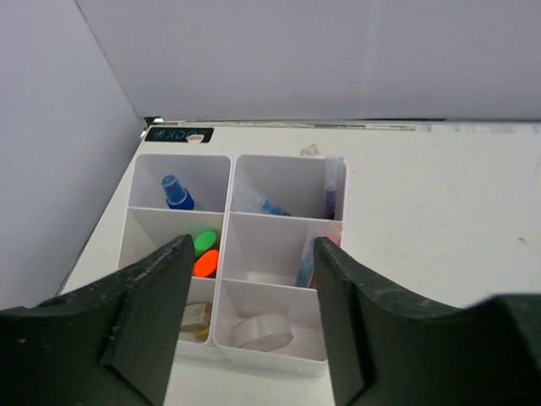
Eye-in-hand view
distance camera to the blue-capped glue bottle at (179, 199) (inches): 12
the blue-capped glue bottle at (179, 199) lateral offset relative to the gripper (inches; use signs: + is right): -3
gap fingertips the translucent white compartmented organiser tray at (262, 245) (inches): 6
